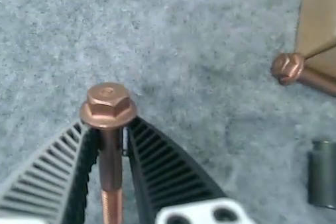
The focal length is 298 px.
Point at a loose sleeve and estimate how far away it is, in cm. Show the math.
Location: (328, 171)
Edges: (327, 140), (327, 207)
Size in the image = 207 - 140 = 67 px
True size ≈ 3.4 cm
Distance = focal length * true size / size in the image = 298 * 3.4 / 67 = 15.1 cm
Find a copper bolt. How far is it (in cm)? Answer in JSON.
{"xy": [110, 154], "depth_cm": 11.3}
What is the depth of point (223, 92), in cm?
17.6
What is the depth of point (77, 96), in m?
0.169
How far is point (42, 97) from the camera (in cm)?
16.8
